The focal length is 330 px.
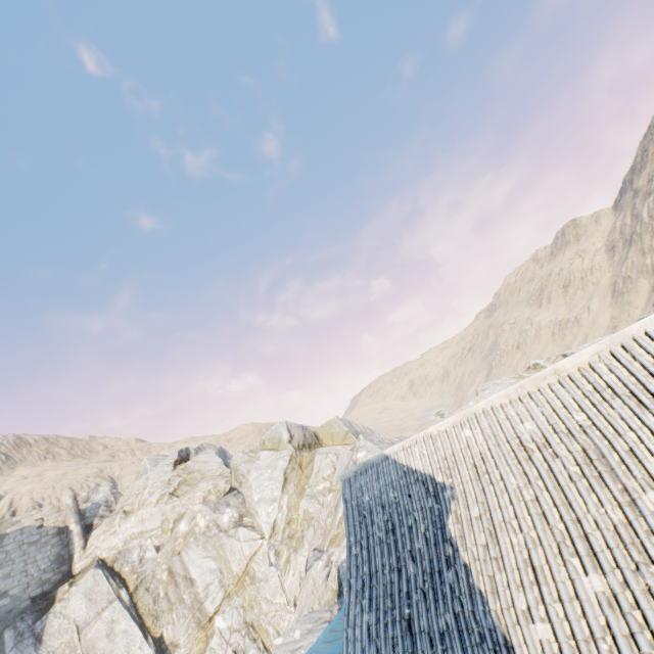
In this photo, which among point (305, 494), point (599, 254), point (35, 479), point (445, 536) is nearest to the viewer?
point (445, 536)

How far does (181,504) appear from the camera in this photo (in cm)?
2958

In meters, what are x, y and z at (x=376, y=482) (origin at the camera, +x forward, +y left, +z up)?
(7.77, -1.18, -3.70)

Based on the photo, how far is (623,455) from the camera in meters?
4.82

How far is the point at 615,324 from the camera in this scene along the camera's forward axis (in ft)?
183

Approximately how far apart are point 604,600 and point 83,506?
1566 inches

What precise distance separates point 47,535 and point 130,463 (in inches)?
1689

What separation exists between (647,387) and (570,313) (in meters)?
83.4

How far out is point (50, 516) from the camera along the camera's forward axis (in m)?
27.2

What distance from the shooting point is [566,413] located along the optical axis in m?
5.71

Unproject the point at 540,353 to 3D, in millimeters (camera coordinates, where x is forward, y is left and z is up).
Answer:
(73438, -47849, -5852)

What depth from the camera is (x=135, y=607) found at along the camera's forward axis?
24.5 m

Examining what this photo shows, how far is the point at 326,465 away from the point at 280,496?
14.8 ft

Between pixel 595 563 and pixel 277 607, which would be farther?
pixel 277 607

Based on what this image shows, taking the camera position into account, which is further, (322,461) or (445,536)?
(322,461)

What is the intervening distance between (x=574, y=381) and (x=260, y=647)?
26207 millimetres

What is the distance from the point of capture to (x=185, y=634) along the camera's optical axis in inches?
906

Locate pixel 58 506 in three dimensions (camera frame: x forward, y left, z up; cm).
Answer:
(2797, 2294, -1534)

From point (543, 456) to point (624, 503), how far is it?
1144 mm

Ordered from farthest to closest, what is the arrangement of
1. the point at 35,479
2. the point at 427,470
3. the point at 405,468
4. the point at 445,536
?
the point at 35,479, the point at 405,468, the point at 427,470, the point at 445,536

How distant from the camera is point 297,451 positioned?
30.7 meters

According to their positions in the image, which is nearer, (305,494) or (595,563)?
(595,563)

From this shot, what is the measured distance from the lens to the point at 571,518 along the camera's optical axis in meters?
4.91
